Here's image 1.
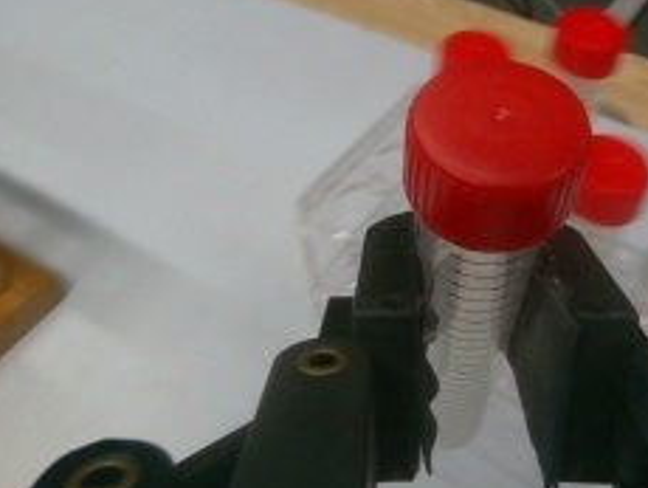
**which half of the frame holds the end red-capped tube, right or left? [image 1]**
Right

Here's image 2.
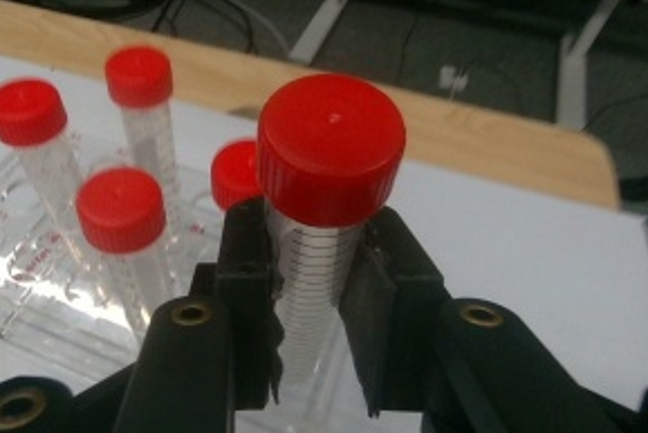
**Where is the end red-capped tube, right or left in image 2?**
Left

